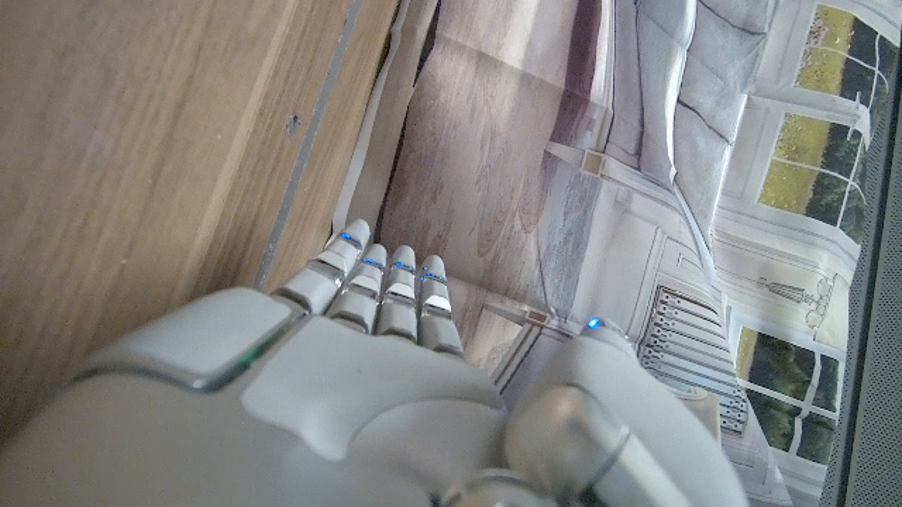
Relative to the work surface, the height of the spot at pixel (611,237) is 32 cm.
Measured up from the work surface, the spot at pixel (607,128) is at 28 cm.
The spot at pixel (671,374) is 46 cm above the work surface.
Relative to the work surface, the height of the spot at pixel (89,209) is 0 cm.
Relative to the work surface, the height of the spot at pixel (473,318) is 19 cm.
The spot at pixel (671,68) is 40 cm above the work surface.
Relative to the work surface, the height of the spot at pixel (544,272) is 25 cm.
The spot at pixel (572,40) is 21 cm above the work surface.
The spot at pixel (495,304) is 21 cm above the work surface.
